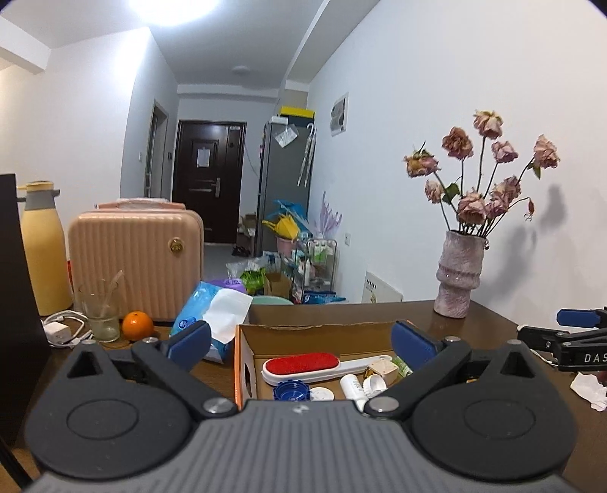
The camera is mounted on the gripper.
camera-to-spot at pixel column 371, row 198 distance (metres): 1.8
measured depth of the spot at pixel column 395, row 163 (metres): 1.5
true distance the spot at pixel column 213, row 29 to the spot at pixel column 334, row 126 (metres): 1.8
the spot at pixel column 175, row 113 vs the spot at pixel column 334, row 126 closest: spot at pixel column 334, row 126
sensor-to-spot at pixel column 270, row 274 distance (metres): 2.7
